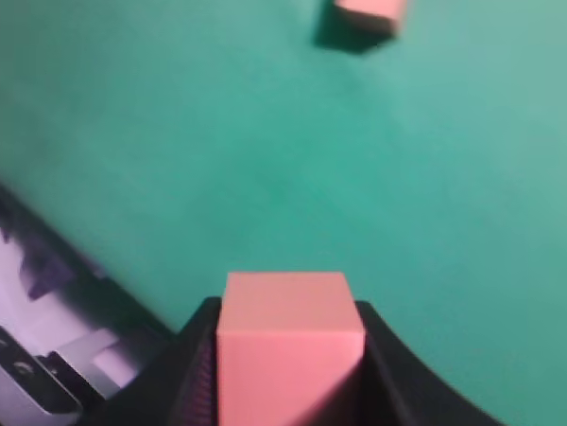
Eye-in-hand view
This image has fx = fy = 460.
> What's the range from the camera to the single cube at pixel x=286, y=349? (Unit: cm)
9.8 cm
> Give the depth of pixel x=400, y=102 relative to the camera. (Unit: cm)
26.4 cm
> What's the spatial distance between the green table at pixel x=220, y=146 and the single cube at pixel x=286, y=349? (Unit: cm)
21.7 cm
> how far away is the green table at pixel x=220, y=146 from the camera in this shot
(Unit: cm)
29.9 cm
